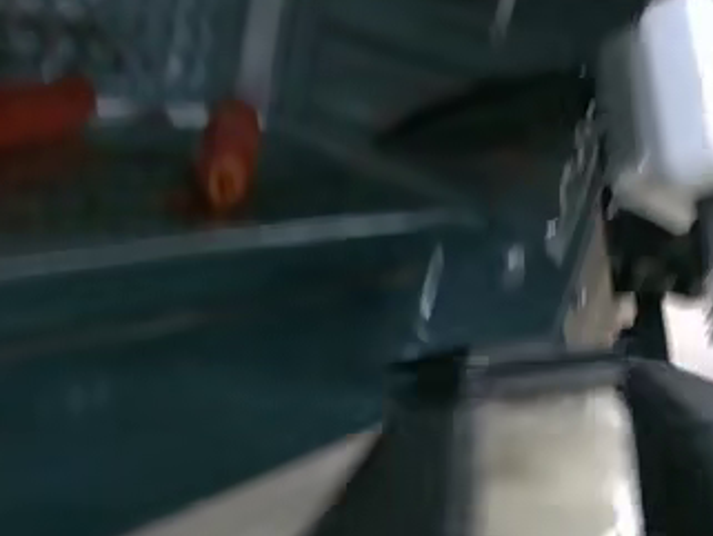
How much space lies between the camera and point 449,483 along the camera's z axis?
0.069 meters

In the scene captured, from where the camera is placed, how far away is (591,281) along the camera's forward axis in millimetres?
347

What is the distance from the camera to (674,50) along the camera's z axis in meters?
0.215

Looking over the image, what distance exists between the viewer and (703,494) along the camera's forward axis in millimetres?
66

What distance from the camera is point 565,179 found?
1.125 feet

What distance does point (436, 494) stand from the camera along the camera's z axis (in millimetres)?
68

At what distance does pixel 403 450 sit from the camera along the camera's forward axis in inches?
2.92
